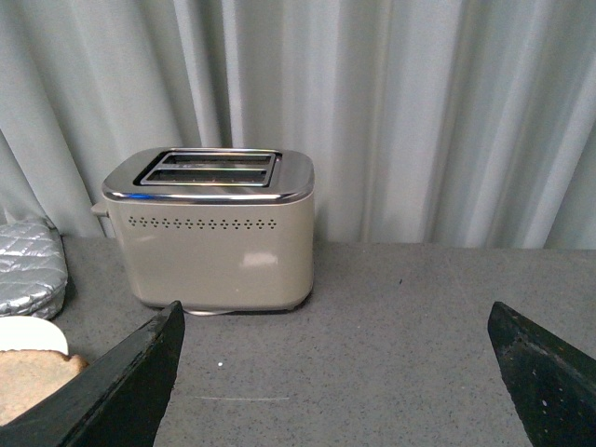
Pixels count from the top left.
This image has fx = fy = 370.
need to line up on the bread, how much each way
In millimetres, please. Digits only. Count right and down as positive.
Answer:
(-276, 243)
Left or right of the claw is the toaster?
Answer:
left
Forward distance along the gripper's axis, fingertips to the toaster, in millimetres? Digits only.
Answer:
289
